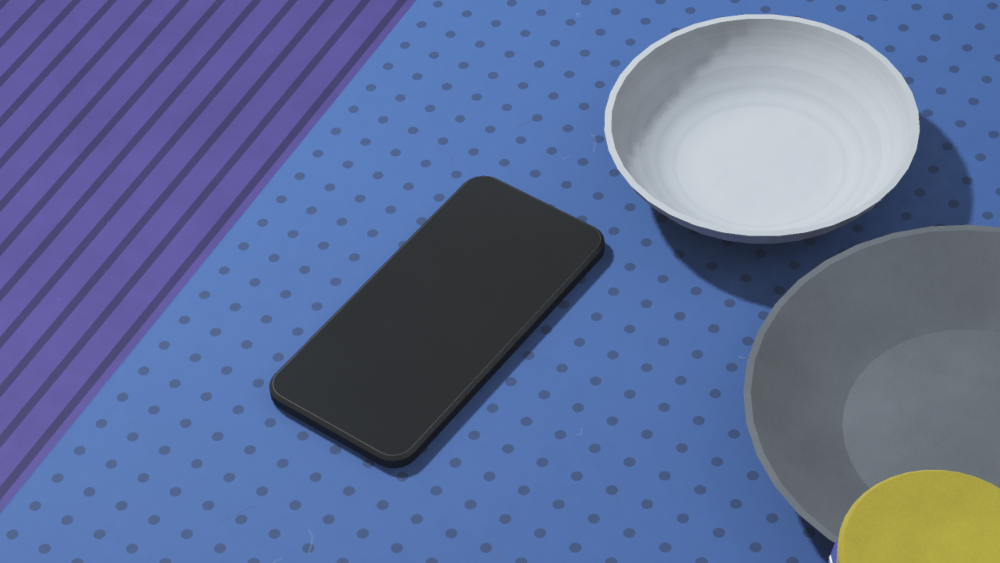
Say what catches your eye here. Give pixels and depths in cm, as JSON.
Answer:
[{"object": "phone", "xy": [437, 320], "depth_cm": 110.2}]

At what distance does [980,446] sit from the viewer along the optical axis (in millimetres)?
1048

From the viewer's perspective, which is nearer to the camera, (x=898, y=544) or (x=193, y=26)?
(x=898, y=544)

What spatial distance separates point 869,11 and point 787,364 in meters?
0.237

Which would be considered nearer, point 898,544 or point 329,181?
point 898,544

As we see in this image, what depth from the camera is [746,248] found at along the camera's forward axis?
113.1 cm

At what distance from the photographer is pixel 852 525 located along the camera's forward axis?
894 millimetres

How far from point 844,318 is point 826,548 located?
110 millimetres

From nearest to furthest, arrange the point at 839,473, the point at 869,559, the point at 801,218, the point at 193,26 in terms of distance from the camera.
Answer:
the point at 869,559, the point at 839,473, the point at 801,218, the point at 193,26

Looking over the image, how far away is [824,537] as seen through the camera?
1.026 metres

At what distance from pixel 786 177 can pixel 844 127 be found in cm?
3.9

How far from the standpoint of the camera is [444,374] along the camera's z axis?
3.549 ft

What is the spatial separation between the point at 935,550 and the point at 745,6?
0.415 metres

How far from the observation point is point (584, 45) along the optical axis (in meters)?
1.222

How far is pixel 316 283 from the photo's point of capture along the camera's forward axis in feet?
3.710

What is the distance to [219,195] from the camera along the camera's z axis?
2.026 meters

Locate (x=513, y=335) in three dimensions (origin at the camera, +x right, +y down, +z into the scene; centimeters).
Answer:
(0.6, 2.3, 109.4)

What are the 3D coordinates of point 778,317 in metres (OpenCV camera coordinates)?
(0.115, 0.015, 1.072)
